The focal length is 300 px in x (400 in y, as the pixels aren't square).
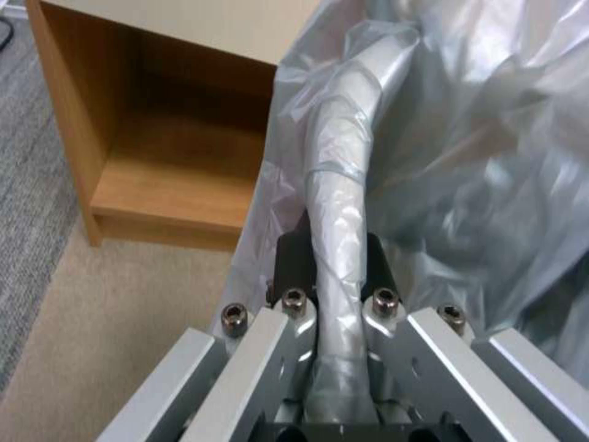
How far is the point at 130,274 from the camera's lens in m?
0.451

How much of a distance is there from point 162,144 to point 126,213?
122mm

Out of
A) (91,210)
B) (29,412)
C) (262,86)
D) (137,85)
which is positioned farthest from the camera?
(262,86)

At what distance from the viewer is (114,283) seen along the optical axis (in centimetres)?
43.7

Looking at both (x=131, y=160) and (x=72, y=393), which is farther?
(x=131, y=160)

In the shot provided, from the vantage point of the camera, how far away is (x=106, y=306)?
417 mm

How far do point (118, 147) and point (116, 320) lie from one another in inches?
8.06

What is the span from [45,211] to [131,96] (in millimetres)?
200

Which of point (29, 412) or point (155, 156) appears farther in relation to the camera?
point (155, 156)

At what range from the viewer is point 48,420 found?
0.337 m

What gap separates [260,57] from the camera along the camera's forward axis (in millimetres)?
313

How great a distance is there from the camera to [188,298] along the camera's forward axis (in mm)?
457

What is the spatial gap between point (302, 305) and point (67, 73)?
0.364m

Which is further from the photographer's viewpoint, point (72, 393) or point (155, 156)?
point (155, 156)

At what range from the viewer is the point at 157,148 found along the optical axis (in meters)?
0.499

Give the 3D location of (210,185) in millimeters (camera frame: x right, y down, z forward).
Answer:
(-138, -44, 492)

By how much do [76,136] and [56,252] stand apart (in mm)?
163

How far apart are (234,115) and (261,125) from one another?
5.6 centimetres

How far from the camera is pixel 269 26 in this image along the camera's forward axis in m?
0.294

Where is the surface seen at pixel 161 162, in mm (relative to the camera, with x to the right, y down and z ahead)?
(-216, -72, 486)

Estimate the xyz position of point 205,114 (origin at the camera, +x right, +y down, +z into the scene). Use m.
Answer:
(-0.171, -0.155, 0.580)

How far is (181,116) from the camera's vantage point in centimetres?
55.8

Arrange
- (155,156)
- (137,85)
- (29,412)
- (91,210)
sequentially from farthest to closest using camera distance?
(137,85)
(155,156)
(91,210)
(29,412)
